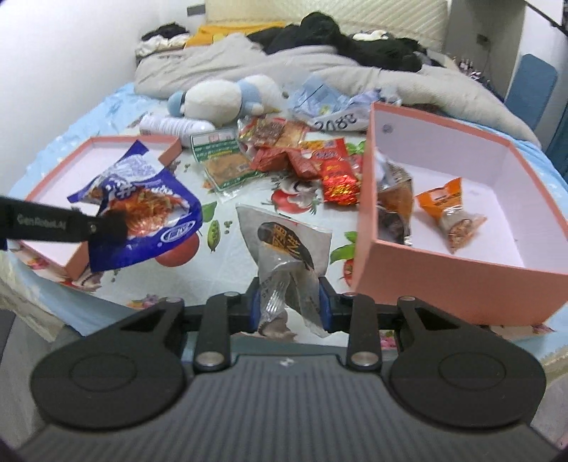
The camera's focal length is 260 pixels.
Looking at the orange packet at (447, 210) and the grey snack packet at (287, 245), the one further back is the orange packet.
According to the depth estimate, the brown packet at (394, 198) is 0.337 m from the camera.
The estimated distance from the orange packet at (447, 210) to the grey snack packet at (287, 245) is 0.316 m.
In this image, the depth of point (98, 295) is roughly 0.272 m.
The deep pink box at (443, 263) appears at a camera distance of 0.188 m.
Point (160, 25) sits 1.619 m from the camera.
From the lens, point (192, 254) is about 0.334 m away.
